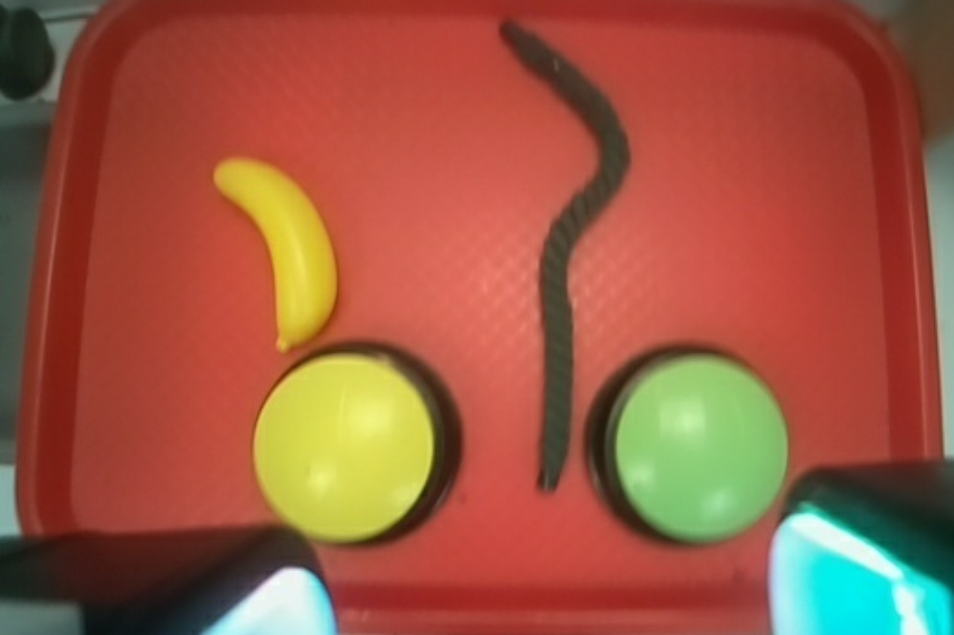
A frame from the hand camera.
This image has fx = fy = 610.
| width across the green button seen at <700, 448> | 7.1 centimetres |
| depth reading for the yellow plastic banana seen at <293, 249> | 25.4 centimetres |
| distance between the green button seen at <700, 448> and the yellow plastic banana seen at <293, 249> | 18.7 centimetres |
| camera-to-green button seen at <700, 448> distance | 24.0 centimetres |
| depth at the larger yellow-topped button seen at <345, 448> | 23.2 centimetres |
